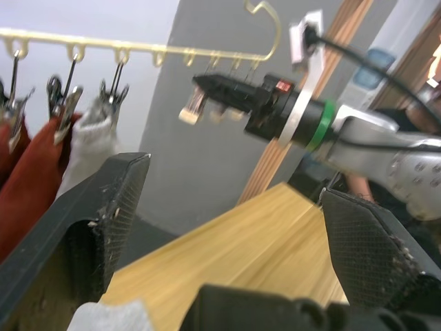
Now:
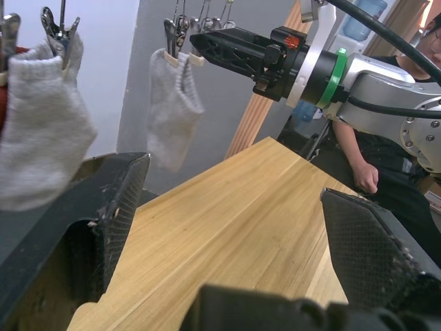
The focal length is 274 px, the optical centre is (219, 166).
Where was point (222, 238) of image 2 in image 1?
[235, 286]
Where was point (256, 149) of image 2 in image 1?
[269, 195]
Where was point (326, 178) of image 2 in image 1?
hidden
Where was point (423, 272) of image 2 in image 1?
on the gripper
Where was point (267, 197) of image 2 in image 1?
[279, 245]
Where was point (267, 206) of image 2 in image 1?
[279, 255]
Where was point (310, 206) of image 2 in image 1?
[323, 256]
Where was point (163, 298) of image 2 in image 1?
out of view
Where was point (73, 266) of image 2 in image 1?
on the gripper
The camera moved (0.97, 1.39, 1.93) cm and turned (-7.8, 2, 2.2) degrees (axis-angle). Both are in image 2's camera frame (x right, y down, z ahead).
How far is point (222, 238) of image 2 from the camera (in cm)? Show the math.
Match in image 1: (235, 286)
Lens distortion: small
Without the rotation = (235, 286) rotated by (7.8, -2, -2.2) degrees = (229, 243)
Disparity in x = 229 − 222 = 7 px, too small to triangulate
Depth ≈ 36.9 cm
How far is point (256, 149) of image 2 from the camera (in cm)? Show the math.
Match in image 1: (269, 195)
Lens distortion: small
Without the rotation = (269, 195) rotated by (7.8, -2, -2.2) degrees = (259, 156)
Disparity in y = 156 − 149 = 7 px, too small to triangulate
Depth ≈ 60.8 cm
